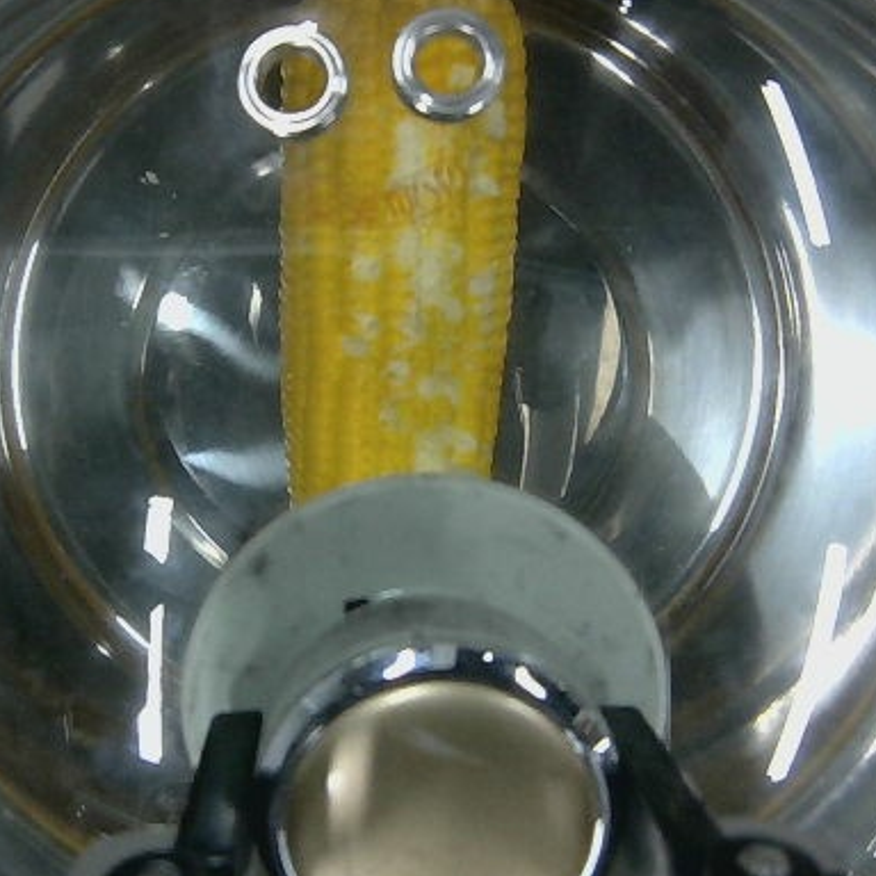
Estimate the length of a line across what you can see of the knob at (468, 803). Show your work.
Real size ≈ 3.8 cm
Edge pixels: (277, 803), (607, 803)
Size in the image = 607 - 277 = 330 px
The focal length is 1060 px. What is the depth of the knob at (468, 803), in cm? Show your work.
Distance = focal length * real size / size in the image = 1060 * 3.8 / 330 = 12.2 cm
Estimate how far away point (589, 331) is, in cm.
27.4
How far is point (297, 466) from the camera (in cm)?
24.1
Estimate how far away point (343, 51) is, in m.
0.208
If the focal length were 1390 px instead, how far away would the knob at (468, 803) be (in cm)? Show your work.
Distance = focal length * real size / size in the image = 1390 * 3.8 / 330 = 16.0 cm
